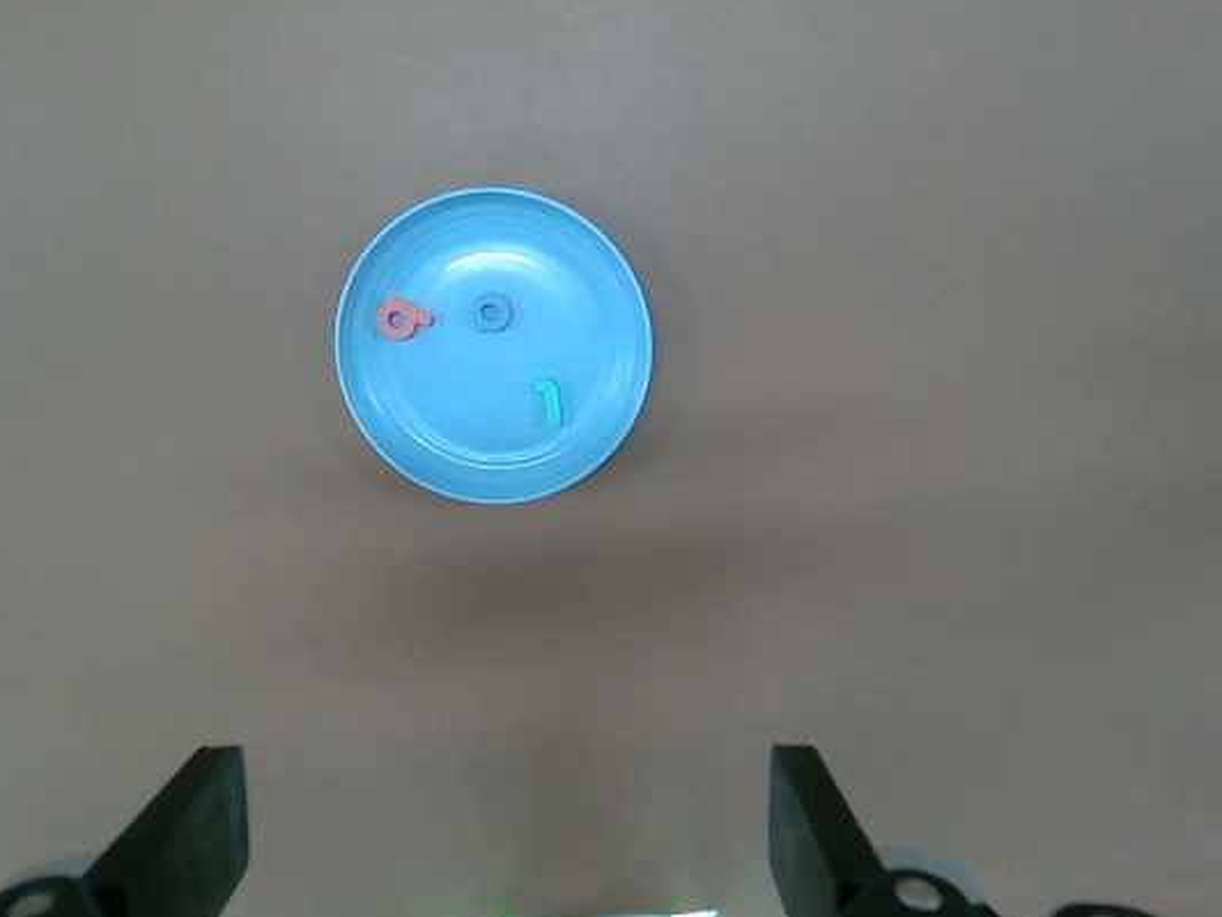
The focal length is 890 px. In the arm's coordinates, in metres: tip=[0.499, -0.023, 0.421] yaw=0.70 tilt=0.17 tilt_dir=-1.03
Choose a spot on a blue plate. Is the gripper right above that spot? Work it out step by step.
Blue plate: at (492, 316)
Where the gripper would land: (568, 360)
Error right in the image: about -0.048 m
Error up in the image: about 0.029 m
Image right, in the arm's axes = (cos(yaw), sin(yaw)) = (cos(0.70), sin(0.70)) = (0.765, 0.644)
Image up, in the arm's axes = (-sin(yaw), cos(yaw)) = (-0.644, 0.765)
Move = error right * image right + error up * image up = -0.048 * (0.765, 0.644) + 0.029 * (-0.644, 0.765) = (-0.055, -0.009) m
New position = tip + move = (0.499, -0.023) + (-0.055, -0.009) = (0.444, -0.032) m
Distance to move = sqrt((-0.055)^2 + (-0.009)^2) = 0.056 m
Lined up (within 0.02 m)? 0.056 >= 0.02, so no
